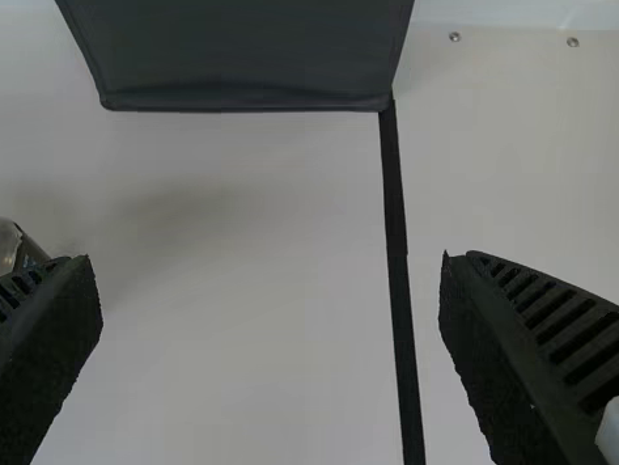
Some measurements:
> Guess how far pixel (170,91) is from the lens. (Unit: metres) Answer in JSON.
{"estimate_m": 0.507}
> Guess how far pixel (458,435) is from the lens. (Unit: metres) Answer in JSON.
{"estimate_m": 0.407}
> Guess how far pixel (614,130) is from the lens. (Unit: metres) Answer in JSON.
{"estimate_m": 0.547}
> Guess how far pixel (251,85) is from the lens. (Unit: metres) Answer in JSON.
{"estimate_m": 0.499}
